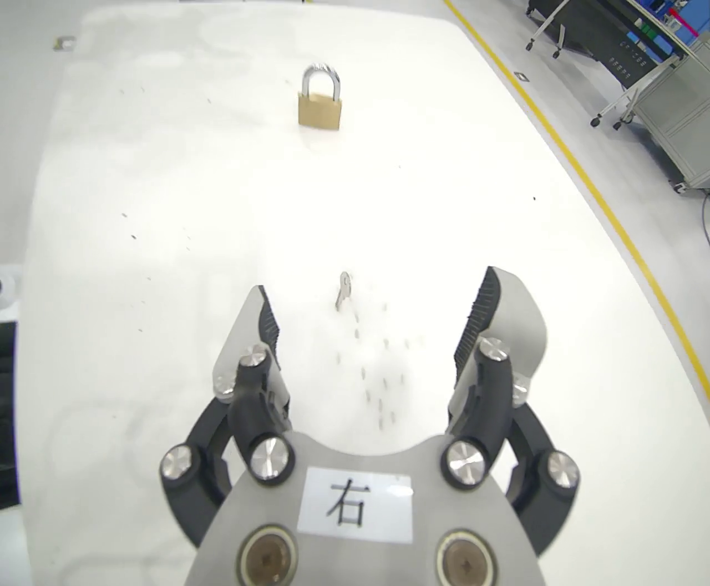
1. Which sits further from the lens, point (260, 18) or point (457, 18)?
point (457, 18)
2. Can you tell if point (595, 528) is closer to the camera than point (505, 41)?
yes
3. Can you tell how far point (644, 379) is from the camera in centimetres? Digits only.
25.3
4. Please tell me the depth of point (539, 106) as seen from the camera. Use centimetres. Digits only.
200.1
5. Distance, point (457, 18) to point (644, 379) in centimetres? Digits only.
339.0
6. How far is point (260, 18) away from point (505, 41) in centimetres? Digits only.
313.7
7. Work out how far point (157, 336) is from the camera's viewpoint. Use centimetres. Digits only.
18.1
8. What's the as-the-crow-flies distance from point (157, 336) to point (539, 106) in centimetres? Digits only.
274.1
